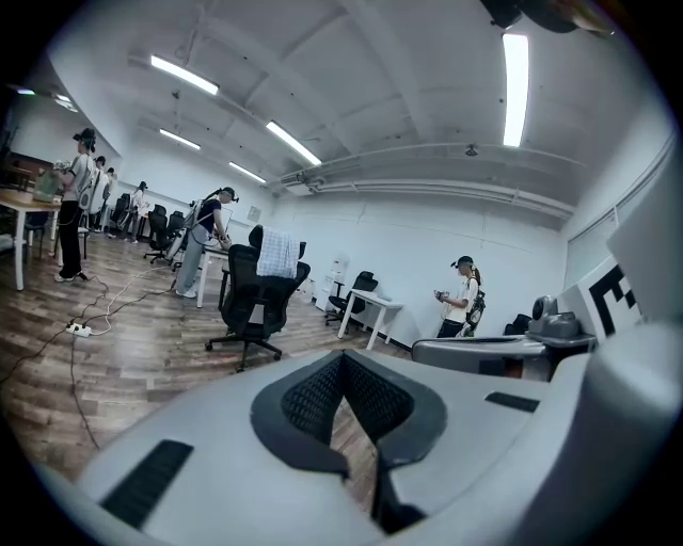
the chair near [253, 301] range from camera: 96cm
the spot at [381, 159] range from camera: 289cm
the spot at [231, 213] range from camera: 456cm
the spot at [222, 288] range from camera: 112cm
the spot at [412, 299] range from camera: 252cm
